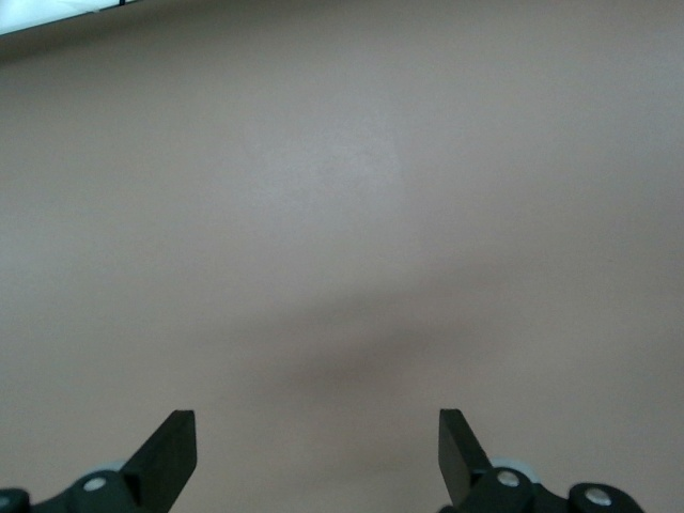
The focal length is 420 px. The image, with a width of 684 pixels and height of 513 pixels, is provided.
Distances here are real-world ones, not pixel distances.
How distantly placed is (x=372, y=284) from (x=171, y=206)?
0.958ft

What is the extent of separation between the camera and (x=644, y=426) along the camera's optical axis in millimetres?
589

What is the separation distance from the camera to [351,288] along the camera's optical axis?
569 millimetres

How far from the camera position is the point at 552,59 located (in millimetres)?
540

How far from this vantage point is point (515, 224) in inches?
22.08

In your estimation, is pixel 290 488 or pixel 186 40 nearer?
pixel 186 40

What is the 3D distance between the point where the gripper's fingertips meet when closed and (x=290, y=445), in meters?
0.476

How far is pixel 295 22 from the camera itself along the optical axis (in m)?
0.535

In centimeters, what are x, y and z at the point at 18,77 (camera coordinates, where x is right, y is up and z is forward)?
(-42.9, 24.1, 54.0)

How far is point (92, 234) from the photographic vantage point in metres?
0.561

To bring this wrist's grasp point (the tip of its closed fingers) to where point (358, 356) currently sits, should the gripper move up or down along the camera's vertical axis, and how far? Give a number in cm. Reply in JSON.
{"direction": "down", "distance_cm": 7.1}

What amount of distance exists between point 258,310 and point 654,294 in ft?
1.808

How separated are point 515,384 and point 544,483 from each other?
15.5 cm

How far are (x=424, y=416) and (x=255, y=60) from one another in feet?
1.762

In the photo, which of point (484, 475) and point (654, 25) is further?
point (654, 25)

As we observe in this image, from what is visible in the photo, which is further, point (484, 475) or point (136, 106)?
point (136, 106)

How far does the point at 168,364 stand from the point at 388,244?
0.351 meters

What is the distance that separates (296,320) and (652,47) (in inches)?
23.35

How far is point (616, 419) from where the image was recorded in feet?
1.927

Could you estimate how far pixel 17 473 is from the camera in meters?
0.594

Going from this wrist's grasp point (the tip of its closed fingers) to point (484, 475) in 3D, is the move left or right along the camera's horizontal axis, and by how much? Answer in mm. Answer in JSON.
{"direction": "right", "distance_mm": 48}

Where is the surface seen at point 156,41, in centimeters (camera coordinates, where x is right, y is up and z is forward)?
(-24.7, 28.8, 53.6)

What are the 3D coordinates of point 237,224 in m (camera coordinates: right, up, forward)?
(-0.145, 0.049, 0.560)

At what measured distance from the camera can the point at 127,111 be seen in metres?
0.545

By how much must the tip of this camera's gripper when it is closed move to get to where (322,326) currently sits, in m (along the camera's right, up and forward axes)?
(-0.022, -0.028, 0.410)
